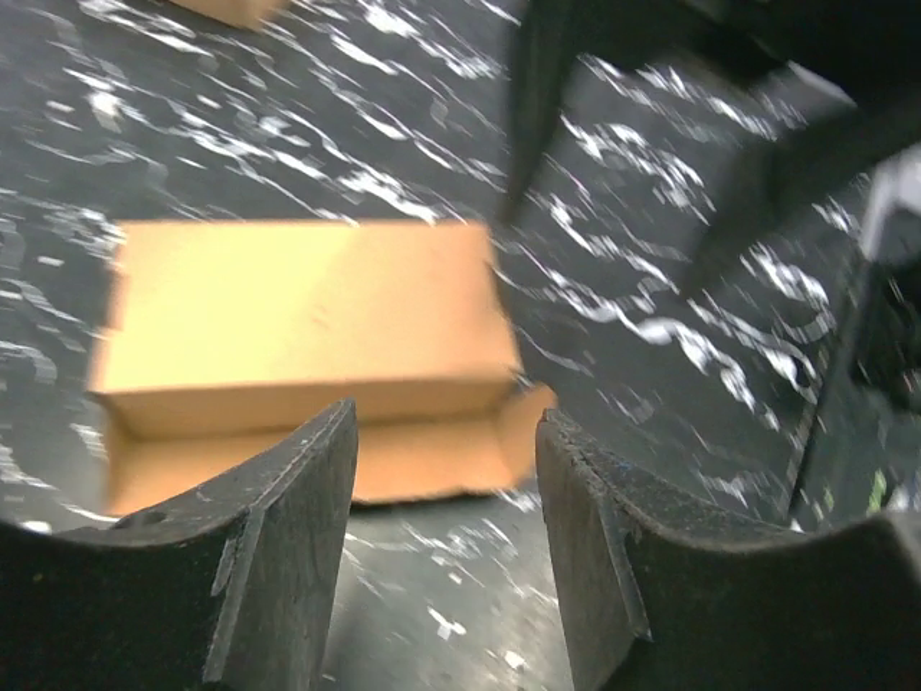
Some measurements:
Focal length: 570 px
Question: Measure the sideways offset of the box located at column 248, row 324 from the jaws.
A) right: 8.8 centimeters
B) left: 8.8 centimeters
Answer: B)

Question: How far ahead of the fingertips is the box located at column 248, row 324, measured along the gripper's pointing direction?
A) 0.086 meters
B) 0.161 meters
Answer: A)

